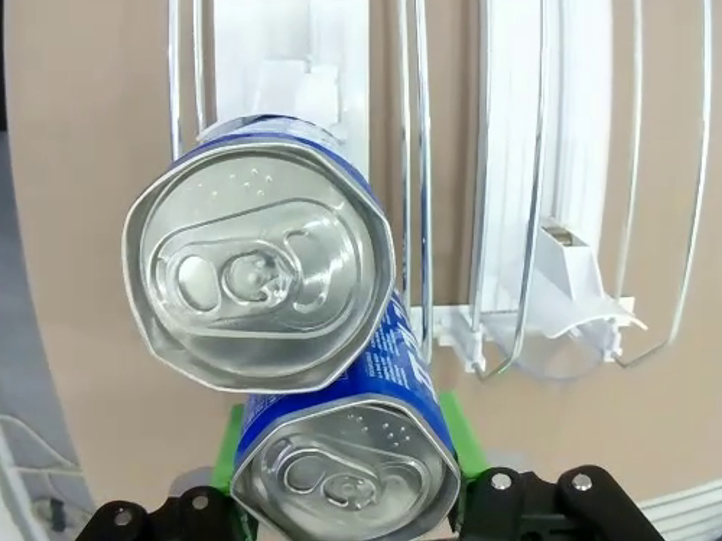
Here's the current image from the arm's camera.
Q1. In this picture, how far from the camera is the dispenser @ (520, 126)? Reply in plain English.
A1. The dispenser @ (520, 126) appears at a camera distance of 0.222 metres.

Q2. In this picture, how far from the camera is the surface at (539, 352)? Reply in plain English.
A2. The surface at (539, 352) appears at a camera distance of 0.274 metres.

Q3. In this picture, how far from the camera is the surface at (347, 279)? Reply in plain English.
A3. The surface at (347, 279) appears at a camera distance of 0.098 metres.

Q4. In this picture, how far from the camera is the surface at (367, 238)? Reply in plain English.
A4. The surface at (367, 238) appears at a camera distance of 0.097 metres.

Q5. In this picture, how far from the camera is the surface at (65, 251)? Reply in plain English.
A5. The surface at (65, 251) appears at a camera distance of 0.231 metres.

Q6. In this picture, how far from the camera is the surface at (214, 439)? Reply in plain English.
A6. The surface at (214, 439) appears at a camera distance of 0.278 metres.

